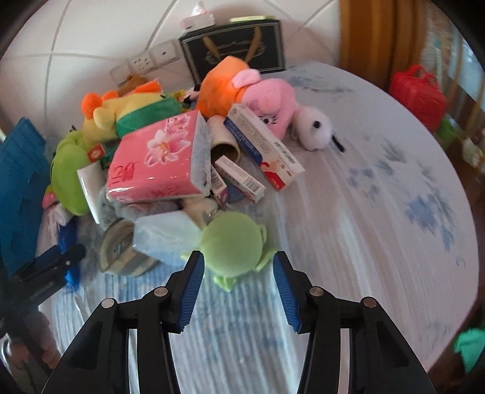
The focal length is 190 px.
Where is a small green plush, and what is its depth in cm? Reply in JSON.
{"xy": [232, 244], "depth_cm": 16.0}
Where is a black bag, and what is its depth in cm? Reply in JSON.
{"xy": [235, 48], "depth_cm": 36.4}
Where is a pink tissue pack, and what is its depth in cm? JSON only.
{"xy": [157, 154], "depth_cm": 16.2}
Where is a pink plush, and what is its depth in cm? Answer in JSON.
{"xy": [269, 100], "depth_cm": 21.9}
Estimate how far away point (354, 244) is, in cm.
18.5
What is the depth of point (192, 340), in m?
0.166
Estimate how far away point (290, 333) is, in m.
0.155
